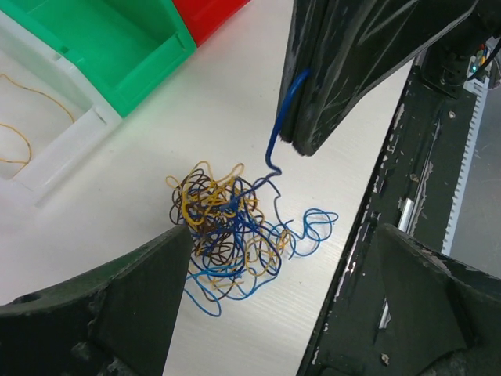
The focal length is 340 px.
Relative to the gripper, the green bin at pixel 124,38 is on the left.
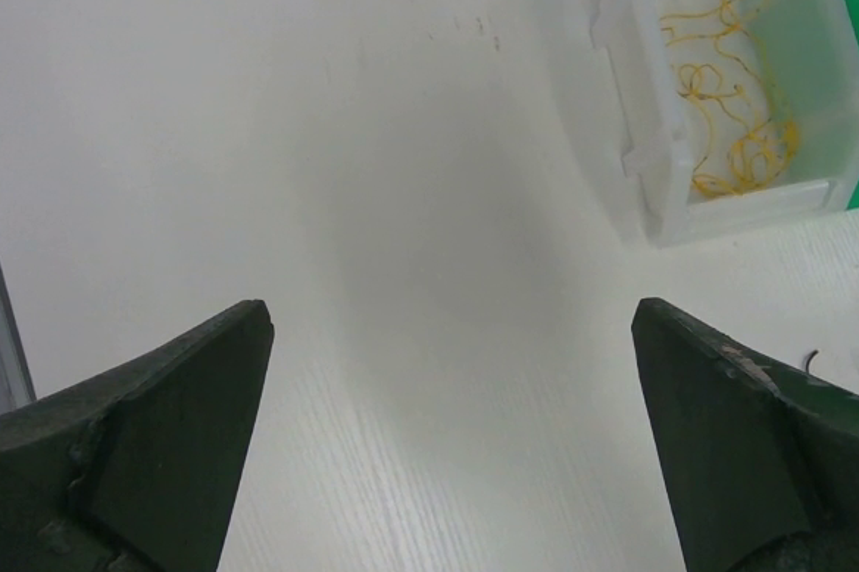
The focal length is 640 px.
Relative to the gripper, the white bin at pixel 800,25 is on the right.
